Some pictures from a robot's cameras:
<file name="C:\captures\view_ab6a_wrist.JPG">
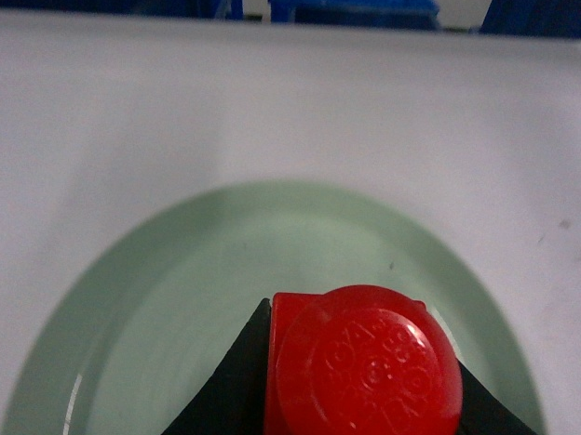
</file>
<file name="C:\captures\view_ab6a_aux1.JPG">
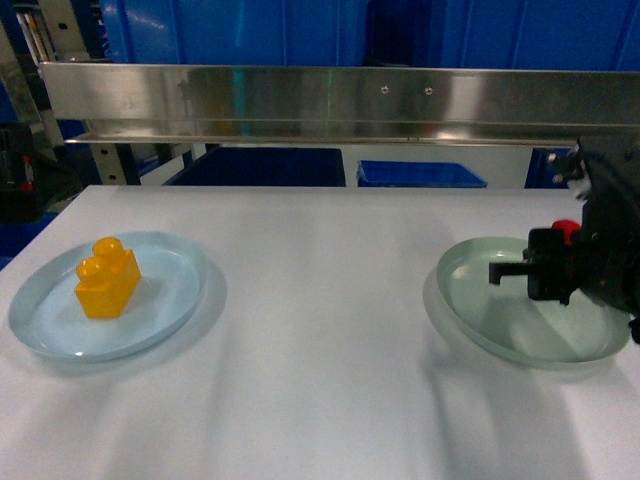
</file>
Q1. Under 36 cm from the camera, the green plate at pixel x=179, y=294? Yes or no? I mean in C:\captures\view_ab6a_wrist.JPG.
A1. Yes

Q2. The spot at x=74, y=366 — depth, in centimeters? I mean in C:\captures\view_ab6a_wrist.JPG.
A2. The spot at x=74, y=366 has a depth from the camera of 14.2 cm.

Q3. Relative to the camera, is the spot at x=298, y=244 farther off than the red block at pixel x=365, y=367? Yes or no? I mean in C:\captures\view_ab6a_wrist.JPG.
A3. Yes

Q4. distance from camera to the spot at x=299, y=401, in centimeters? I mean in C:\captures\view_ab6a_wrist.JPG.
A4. From the lens, the spot at x=299, y=401 is about 6.0 cm away.

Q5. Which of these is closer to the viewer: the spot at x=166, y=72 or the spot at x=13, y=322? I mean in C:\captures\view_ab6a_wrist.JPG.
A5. Measured from the camera, the closer of the spot at x=166, y=72 and the spot at x=13, y=322 is the spot at x=13, y=322.

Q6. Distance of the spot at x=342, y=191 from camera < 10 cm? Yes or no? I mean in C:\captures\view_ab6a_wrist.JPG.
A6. No

